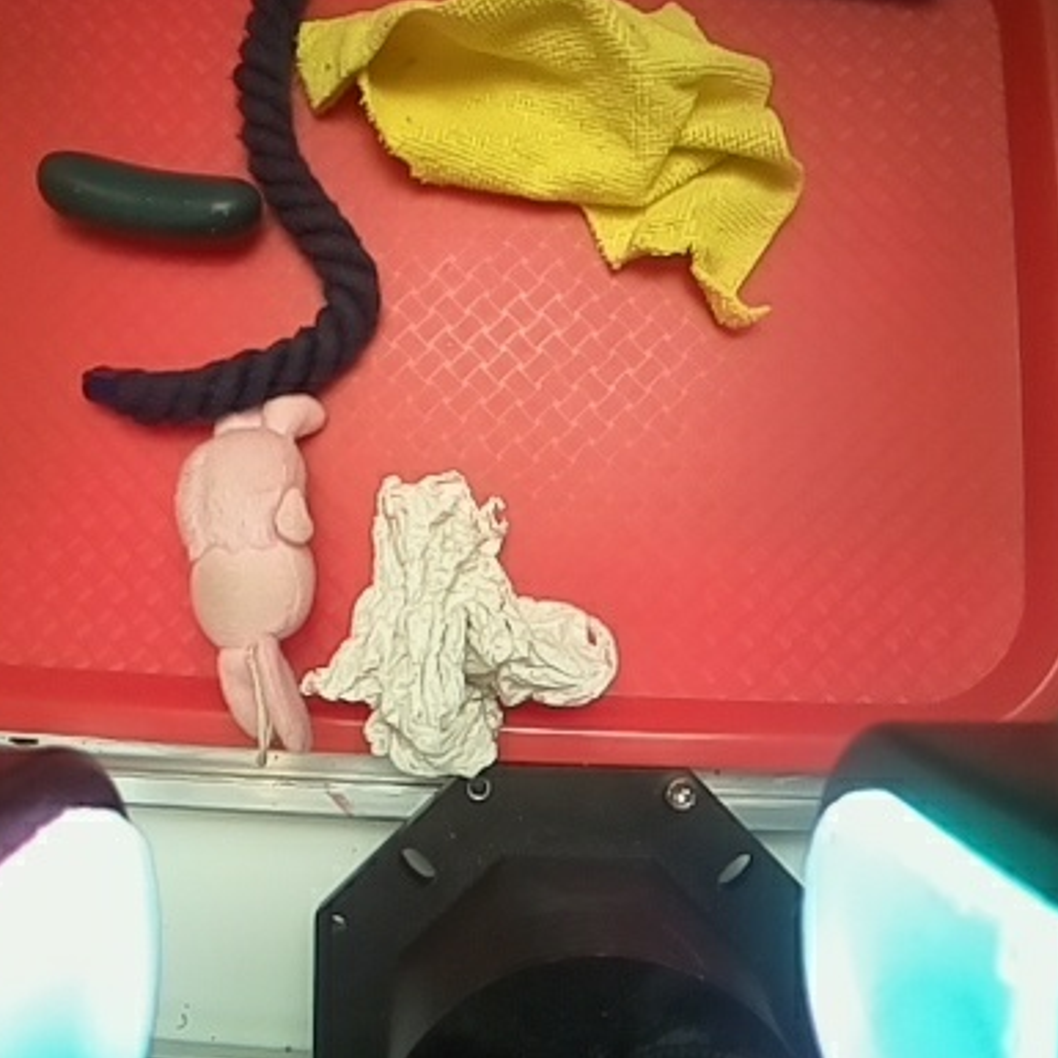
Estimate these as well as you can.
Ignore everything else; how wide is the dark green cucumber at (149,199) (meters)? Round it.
0.02
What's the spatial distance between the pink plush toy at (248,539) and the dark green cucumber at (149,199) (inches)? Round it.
4
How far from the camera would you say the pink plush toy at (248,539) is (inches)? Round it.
10
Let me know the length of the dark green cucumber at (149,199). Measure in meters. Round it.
0.07
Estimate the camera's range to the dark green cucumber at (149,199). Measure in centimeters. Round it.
28
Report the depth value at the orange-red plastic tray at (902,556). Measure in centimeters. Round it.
28
